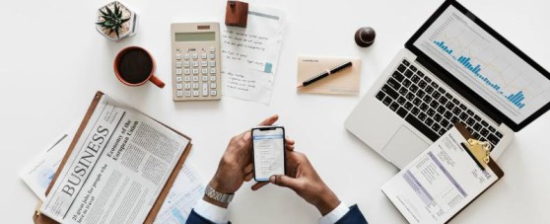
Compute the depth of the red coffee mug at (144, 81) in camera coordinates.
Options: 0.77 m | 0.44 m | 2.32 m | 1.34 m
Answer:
1.34 m
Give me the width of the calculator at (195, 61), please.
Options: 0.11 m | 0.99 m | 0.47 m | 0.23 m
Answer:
0.11 m
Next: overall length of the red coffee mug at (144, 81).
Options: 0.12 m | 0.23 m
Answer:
0.12 m
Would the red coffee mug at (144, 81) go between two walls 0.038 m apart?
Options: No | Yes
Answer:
No
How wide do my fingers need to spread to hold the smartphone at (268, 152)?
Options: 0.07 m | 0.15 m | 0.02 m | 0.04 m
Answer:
0.07 m
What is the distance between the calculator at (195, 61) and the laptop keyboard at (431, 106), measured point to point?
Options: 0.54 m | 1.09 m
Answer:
0.54 m
